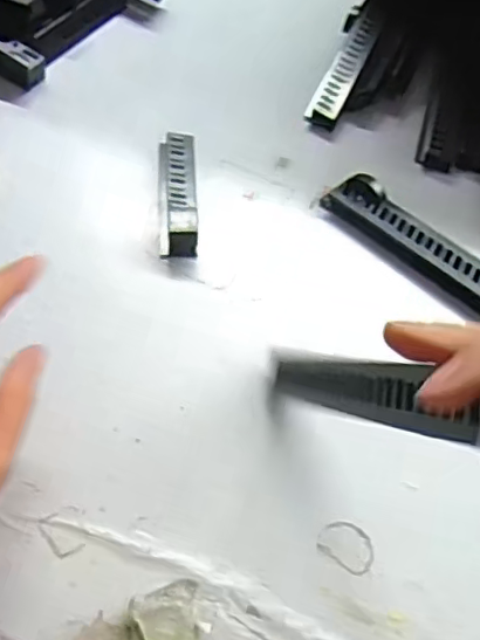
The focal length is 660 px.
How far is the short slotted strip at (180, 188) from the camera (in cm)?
41.2
